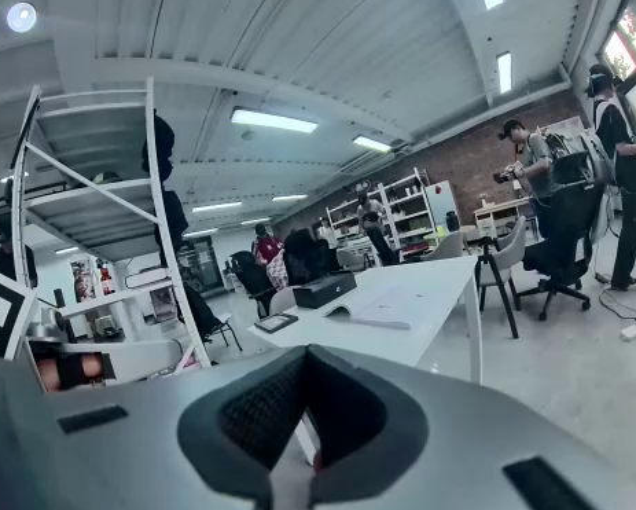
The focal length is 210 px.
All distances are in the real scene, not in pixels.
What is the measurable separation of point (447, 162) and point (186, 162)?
5076 mm

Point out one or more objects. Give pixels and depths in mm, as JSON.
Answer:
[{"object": "book", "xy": [381, 318], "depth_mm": 508}]

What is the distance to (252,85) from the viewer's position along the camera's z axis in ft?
5.417

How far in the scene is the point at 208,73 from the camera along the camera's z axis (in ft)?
4.347

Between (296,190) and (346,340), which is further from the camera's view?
(296,190)

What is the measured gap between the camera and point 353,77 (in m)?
2.105

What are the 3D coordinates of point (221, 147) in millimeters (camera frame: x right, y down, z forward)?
(-1523, -1704, 2868)

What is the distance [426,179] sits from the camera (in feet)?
13.842

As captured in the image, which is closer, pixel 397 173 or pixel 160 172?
pixel 160 172

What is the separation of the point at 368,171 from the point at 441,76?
9.371 ft

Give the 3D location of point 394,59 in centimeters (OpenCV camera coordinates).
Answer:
(97.0, -235.6, 186.4)

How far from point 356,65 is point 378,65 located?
0.306 m

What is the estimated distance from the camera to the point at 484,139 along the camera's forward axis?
3171 mm

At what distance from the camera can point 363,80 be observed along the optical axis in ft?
7.190

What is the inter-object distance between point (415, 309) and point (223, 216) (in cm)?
505.0

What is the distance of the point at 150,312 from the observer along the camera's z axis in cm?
460.2

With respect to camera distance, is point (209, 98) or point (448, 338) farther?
point (209, 98)

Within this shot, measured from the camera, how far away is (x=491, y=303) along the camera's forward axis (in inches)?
66.27
